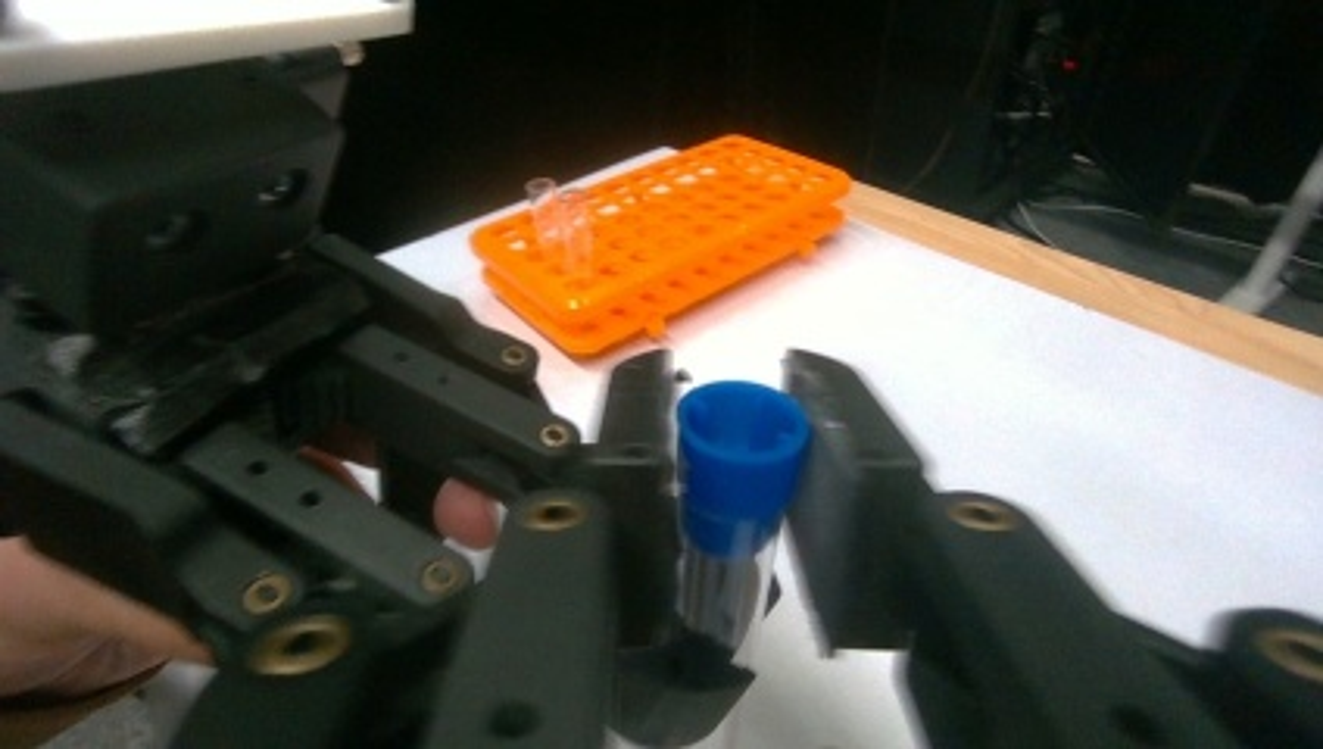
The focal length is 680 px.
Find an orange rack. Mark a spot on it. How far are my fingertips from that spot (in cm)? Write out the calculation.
Where the fingertips would meet: at (714, 413), depth ≈ 11.2 cm
Orange rack: at (722, 210), depth ≈ 44.1 cm
Ahead = object depth - fingertip depth = 44.1 - 11.2 = 32.9 cm
Right of the fingertips ≈ 3.1 cm
Down from the fingertips ≈ -11.2 cm
Total distance = √(ahead² + right² + down²) = √(32.9² + 3.1² + (-11.2)²) = 34.9 cm
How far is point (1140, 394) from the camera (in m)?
0.353
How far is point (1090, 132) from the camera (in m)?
1.809
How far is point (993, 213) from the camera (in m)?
1.741
